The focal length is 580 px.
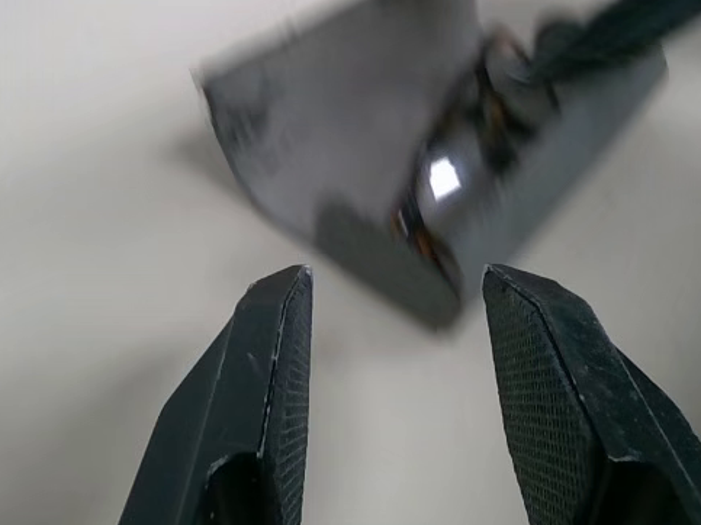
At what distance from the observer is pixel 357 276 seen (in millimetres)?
182

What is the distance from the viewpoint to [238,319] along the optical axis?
77 millimetres

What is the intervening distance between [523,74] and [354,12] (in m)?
0.063

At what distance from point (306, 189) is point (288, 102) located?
0.101ft

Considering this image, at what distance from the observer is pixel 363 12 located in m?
0.203

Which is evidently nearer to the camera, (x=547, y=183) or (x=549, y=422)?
(x=549, y=422)

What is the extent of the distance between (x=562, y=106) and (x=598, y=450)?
0.150 m

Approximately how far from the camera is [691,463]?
6.2cm

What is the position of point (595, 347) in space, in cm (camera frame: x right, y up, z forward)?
(3.0, -1.1, 7.2)

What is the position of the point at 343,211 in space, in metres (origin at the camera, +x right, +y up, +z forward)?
(-0.002, 0.016, 0.176)

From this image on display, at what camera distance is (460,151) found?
7.59 inches

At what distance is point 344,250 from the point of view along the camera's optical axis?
0.181 m

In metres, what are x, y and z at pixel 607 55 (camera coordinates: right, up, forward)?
(0.075, 0.060, 0.164)

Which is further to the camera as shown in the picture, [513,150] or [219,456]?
[513,150]

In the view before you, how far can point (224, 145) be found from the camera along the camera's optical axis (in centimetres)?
18.7

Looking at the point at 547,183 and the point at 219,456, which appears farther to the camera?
the point at 547,183

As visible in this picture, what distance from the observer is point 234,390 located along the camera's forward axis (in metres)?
0.067

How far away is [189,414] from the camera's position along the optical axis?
0.219ft

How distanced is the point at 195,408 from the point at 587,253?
15.8 cm

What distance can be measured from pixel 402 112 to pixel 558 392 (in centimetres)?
16.7
